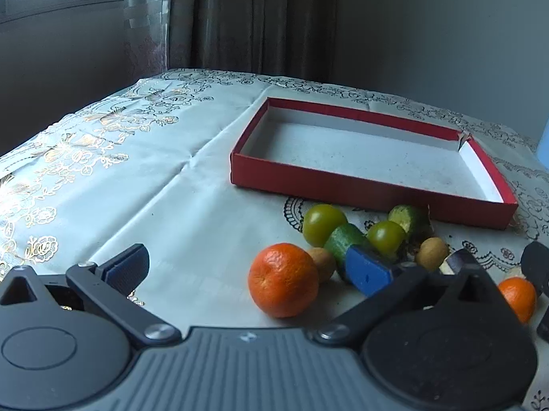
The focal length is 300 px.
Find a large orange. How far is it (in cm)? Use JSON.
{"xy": [283, 274], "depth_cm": 16.0}
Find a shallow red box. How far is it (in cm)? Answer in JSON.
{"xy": [356, 158], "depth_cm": 34.6}
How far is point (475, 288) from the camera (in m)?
0.074
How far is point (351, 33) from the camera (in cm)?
117.2
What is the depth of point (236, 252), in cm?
21.9
